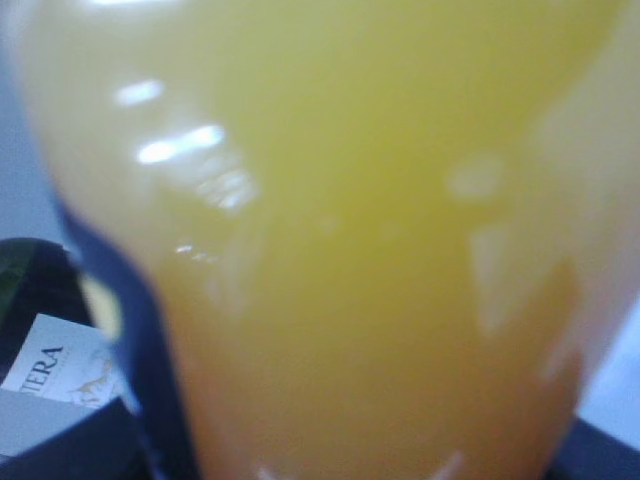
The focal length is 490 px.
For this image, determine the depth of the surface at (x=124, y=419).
About 7.7 centimetres.
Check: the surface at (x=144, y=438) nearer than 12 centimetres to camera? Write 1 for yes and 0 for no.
1
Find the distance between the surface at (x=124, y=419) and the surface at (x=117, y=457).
About 1.1 centimetres.
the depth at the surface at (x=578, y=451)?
About 6.8 centimetres.
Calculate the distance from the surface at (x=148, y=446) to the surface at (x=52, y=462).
About 1.2 centimetres.
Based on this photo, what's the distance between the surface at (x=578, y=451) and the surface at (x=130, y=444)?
About 6.1 centimetres.
